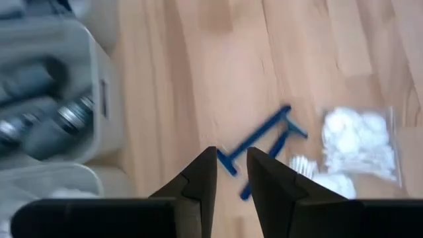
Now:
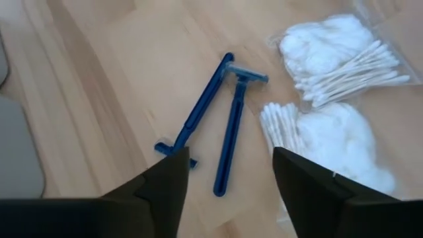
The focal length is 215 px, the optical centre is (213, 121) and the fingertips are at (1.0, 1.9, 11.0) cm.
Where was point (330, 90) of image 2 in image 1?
[344, 166]
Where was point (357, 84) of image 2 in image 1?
[363, 169]
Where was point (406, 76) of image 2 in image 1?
[394, 176]
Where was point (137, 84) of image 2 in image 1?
[213, 95]
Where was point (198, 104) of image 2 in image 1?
[253, 131]
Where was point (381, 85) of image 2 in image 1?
[377, 175]
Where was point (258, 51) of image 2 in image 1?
[308, 112]
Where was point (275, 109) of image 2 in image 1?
[304, 162]
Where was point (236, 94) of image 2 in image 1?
[281, 138]
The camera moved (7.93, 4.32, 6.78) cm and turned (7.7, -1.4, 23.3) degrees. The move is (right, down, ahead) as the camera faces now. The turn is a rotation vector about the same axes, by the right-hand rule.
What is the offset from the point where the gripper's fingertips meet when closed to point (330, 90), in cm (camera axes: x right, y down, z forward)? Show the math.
Same point in image 1: (344, 166)
Lens distortion: small
Corrected for the turn = (344, 166) rotated by (-7.7, 1.4, -23.3) degrees = (367, 138)
Shift in y = 138 - 90 = 48 px
Pixels from centre = 138 - 121 = 17 px
Depth = (focal length * move down - pixels from centre * move ahead) / shift = (215 * 4.32 - 17 * 6.78) / 48 = (928.8 - 115.26) / 48 = 813.54 / 48 = 16.9 cm
Right of the camera: about 9.3 cm
Down from the camera: about -2.5 cm
Offset = (right, down, depth) - fingertips = (9.3, -2.5, 16.9) - (1.0, 1.9, 11.0) = (8.3, -4.4, 5.9) cm
Would closing now pinch that exact spot? no
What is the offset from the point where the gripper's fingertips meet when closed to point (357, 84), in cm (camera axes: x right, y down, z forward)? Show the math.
Same point in image 1: (363, 169)
Lens distortion: small
Corrected for the turn = (363, 169) rotated by (-7.7, 1.4, -23.3) degrees = (387, 133)
Shift in y = 133 - 84 = 49 px
Pixels from centre = 133 - 121 = 12 px
Depth = (focal length * move down - pixels from centre * move ahead) / shift = (215 * 4.32 - 12 * 6.78) / 49 = (928.8 - 81.36) / 49 = 847.44 / 49 = 17.3 cm
Right of the camera: about 11.8 cm
Down from the camera: about -3.0 cm
Offset = (right, down, depth) - fingertips = (11.8, -3.0, 17.3) - (1.0, 1.9, 11.0) = (10.8, -4.9, 6.3) cm
Would closing now pinch that exact spot? no
